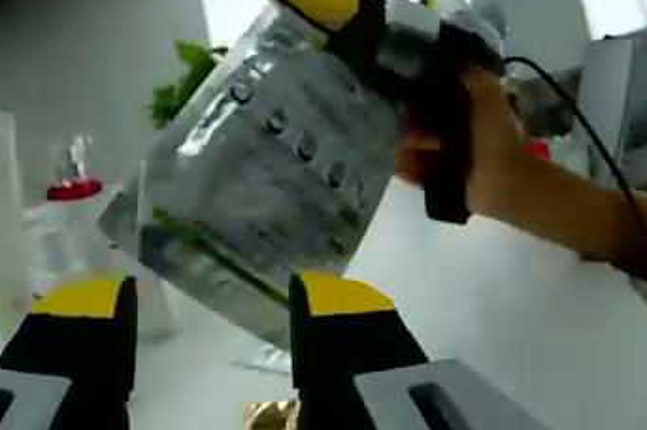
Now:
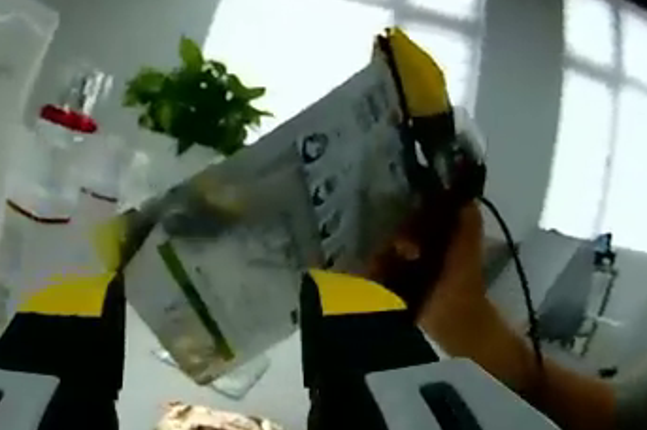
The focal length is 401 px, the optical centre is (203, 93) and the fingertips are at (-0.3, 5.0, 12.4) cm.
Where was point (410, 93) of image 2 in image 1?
[315, 14]
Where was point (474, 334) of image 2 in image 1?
[542, 203]
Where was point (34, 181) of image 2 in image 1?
[43, 270]
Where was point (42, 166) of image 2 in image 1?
[42, 256]
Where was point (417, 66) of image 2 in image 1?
out of view
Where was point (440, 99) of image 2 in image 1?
[350, 4]
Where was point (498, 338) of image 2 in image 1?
[575, 195]
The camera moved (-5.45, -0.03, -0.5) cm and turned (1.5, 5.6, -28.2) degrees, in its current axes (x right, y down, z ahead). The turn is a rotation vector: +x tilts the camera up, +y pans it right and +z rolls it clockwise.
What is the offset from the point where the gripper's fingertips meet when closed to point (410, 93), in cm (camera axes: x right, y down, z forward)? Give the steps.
Match in image 1: (315, 14)
Lens distortion: too large to triangulate
Depth by eye: about 17.6 cm
Right of the camera: about 10.1 cm
Down from the camera: about 0.0 cm
Offset = (right, down, depth) - fingertips = (10.1, 0.0, 17.6) - (-0.3, 5.0, 12.4) = (10.4, -5.0, 5.2) cm
Is that point where the fingertips would close? no
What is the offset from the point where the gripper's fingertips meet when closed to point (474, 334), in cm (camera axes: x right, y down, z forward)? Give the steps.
Match in image 1: (542, 203)
Lens distortion: too large to triangulate
Depth by eye: about 19.9 cm
Right of the camera: about 19.6 cm
Down from the camera: about 17.4 cm
Offset = (right, down, depth) - fingertips = (19.6, 17.4, 19.9) - (-0.3, 5.0, 12.4) = (19.9, 12.4, 7.5) cm
Is that point where the fingertips would close? no
